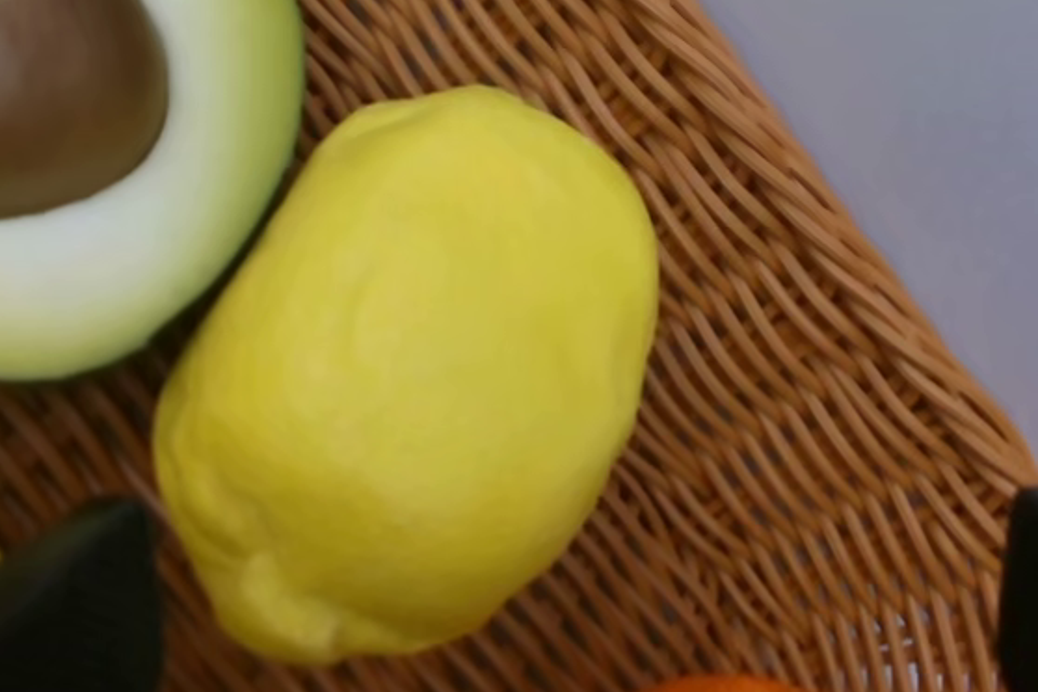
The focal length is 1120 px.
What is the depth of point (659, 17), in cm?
17.5
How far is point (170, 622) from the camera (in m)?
0.19
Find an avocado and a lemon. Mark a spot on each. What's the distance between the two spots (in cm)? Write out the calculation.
Avocado: pixel (86, 90), depth ≈ 13.4 cm
Lemon: pixel (412, 371), depth ≈ 13.3 cm
Difference across the image ≈ 5.1 cm
Depth difference = 13.4 − 13.3 = 0.1 cm
Distance = √(difference across the image² + depth difference²) = √(5.1² + 0.1²) = 5.1 cm
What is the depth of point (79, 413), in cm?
18.0
